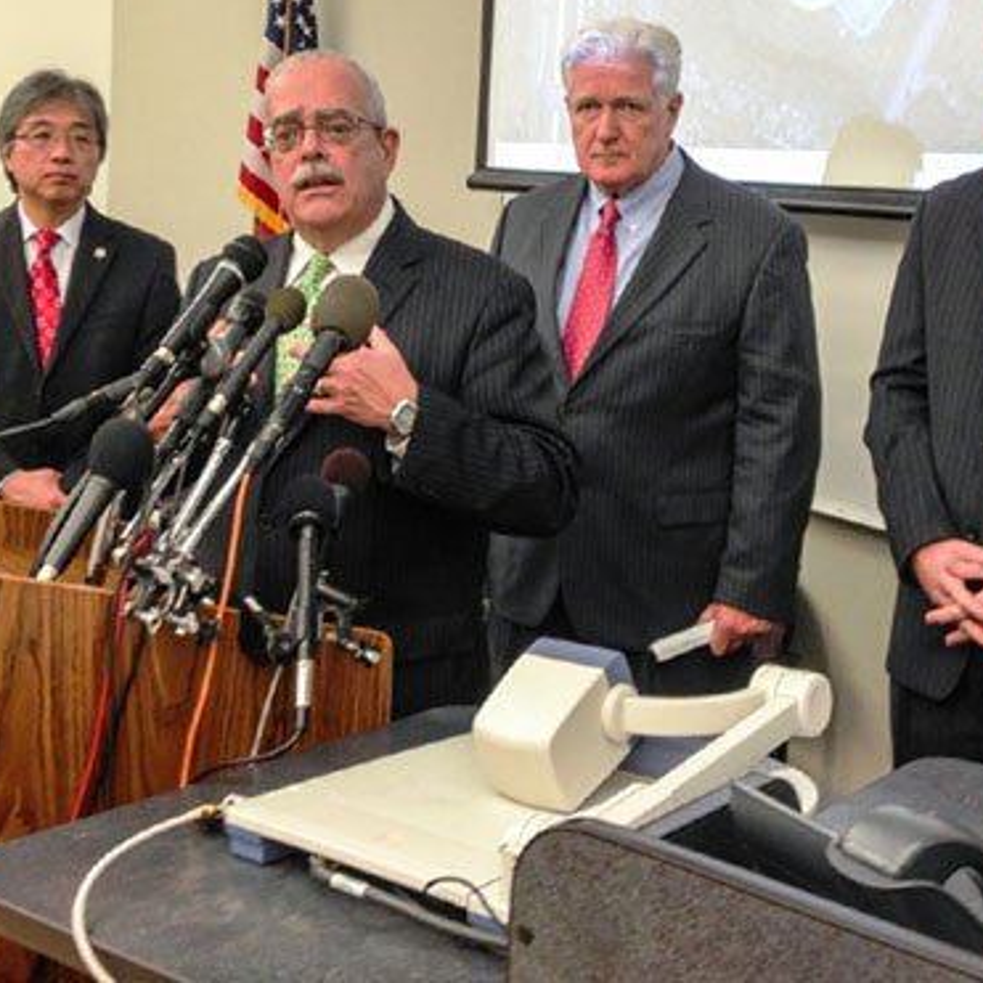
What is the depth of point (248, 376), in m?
1.37
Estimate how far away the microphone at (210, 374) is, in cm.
140.0
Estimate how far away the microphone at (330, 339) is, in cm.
141.8
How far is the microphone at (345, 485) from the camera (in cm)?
142.5
